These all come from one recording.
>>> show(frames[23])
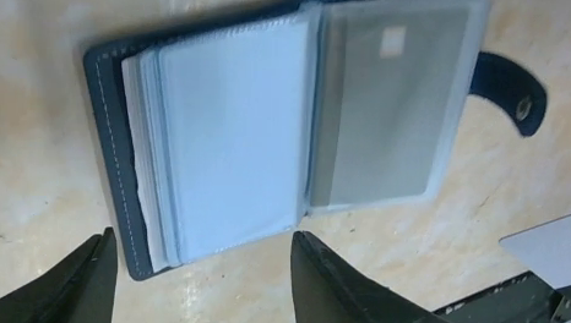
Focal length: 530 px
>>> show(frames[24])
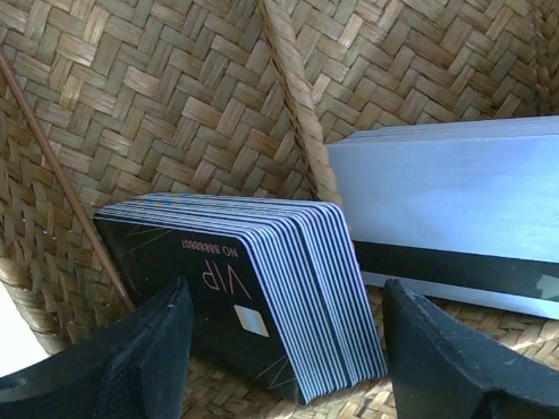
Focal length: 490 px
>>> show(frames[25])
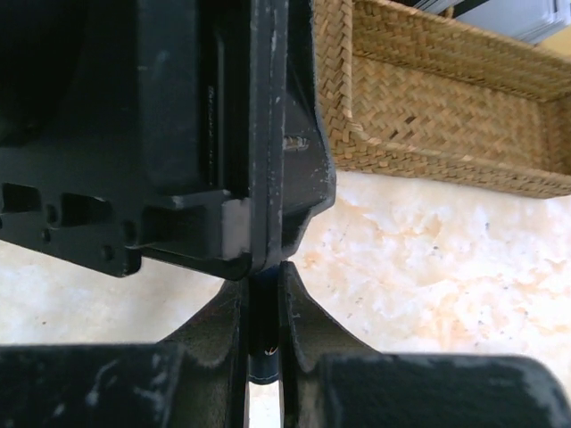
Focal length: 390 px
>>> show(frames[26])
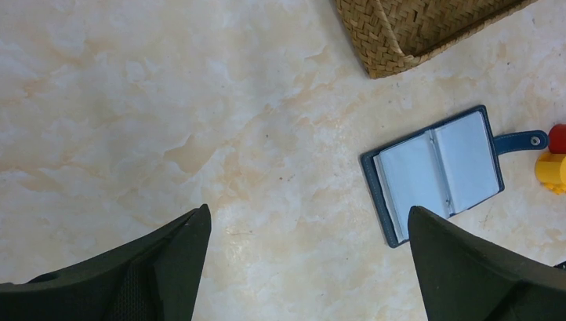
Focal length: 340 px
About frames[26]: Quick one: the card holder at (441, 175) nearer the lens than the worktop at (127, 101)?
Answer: No
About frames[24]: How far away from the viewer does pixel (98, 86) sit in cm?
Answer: 16.2 cm
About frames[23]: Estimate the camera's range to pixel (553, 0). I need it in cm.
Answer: 26.6 cm
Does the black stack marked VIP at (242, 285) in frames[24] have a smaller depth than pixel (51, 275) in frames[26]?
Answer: No
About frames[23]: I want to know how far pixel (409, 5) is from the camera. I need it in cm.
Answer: 19.9 cm
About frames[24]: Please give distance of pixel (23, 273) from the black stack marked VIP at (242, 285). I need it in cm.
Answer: 5.5 cm
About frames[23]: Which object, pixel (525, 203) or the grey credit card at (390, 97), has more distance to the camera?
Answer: Pixel (525, 203)
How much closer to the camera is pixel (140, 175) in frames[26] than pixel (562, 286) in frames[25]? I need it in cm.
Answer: 6.7 cm
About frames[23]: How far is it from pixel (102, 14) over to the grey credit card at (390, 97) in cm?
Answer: 11.6 cm
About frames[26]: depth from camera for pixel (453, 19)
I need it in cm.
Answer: 34.6 cm
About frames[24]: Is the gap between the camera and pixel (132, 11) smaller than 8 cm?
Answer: No
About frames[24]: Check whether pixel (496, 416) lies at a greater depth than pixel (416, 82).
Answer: No
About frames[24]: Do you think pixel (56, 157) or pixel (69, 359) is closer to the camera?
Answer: Pixel (69, 359)
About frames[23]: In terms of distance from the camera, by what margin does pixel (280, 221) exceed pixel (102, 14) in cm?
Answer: 7.5 cm
